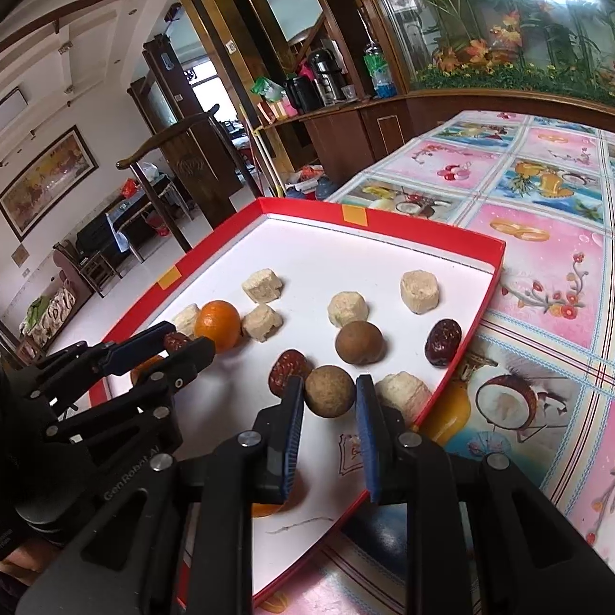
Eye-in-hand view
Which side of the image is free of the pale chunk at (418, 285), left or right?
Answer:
Left
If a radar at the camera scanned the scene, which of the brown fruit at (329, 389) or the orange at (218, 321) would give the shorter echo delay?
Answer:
The brown fruit
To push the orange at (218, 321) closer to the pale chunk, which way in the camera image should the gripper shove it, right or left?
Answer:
Right
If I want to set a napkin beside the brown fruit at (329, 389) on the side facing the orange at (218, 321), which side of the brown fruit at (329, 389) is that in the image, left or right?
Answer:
Left
